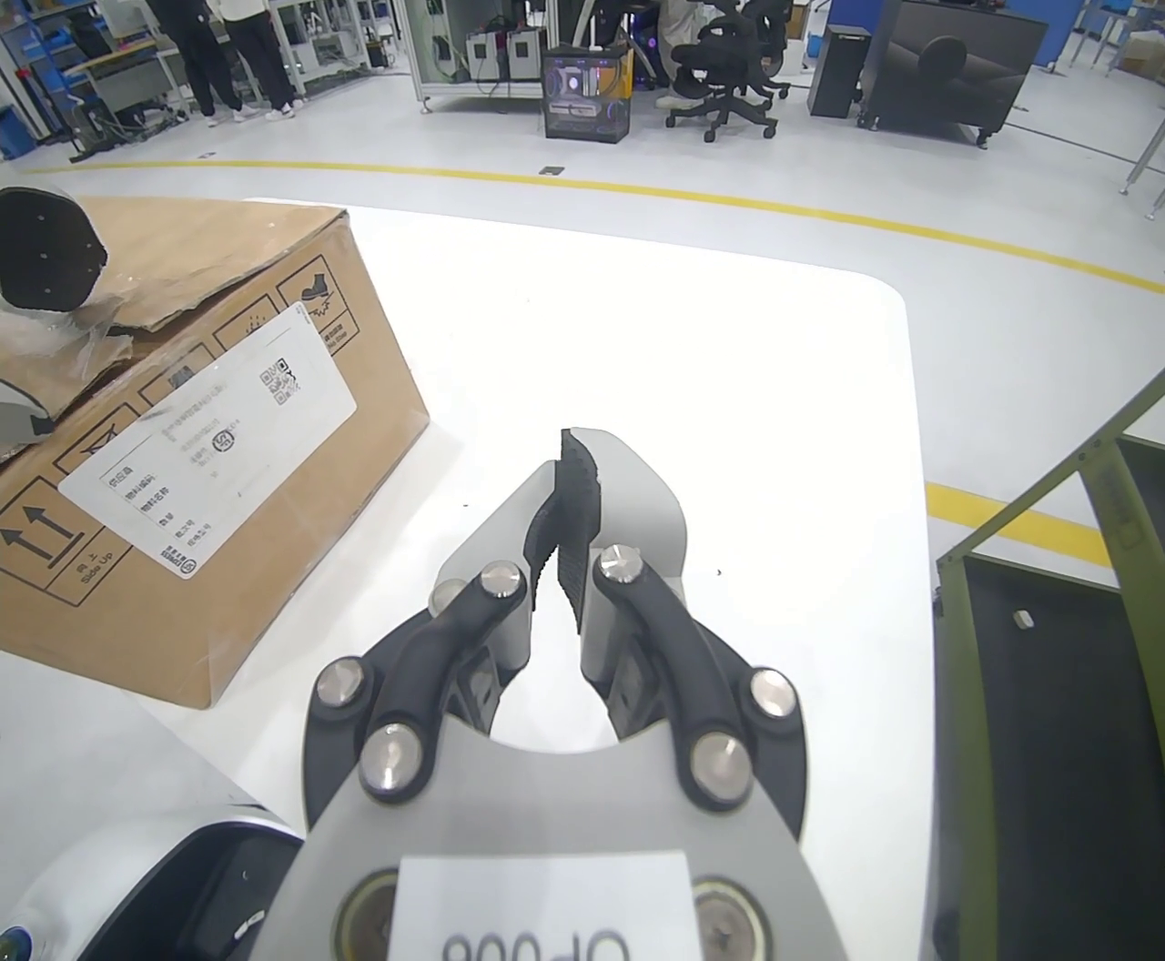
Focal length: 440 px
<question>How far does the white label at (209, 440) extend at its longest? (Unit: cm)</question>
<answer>12.2 centimetres</answer>
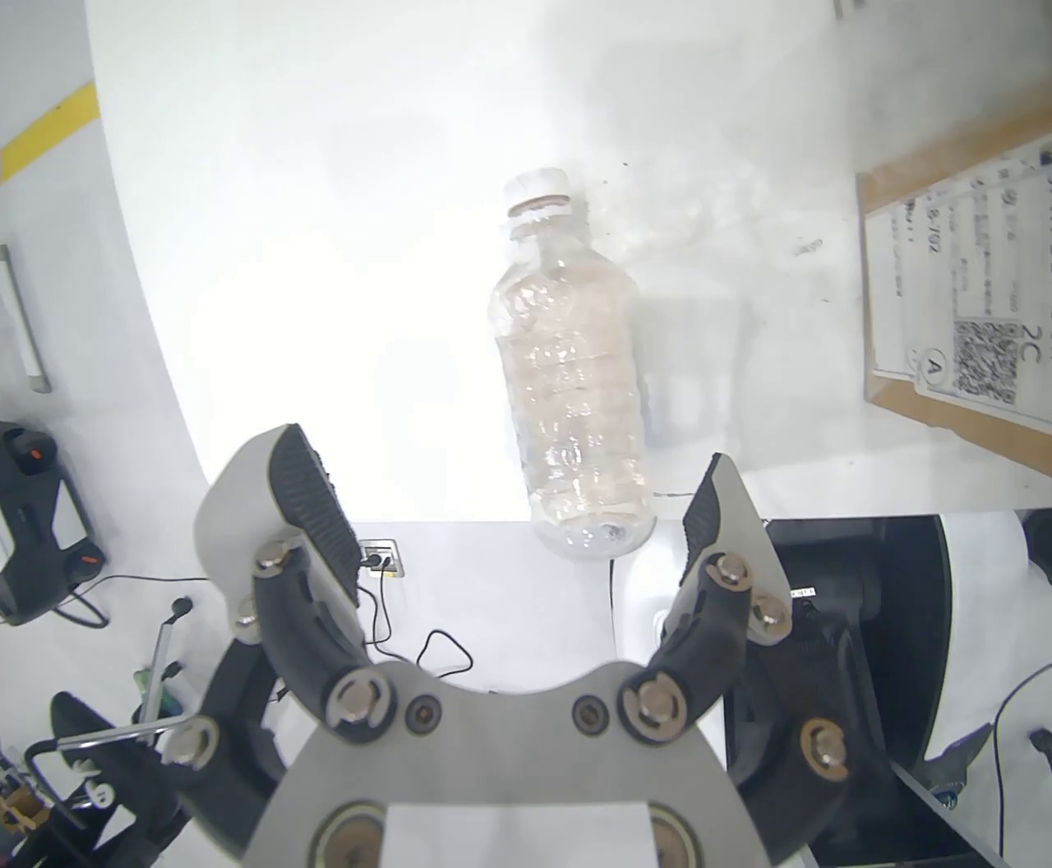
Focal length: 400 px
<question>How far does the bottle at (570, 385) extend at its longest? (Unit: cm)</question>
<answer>18.1 centimetres</answer>
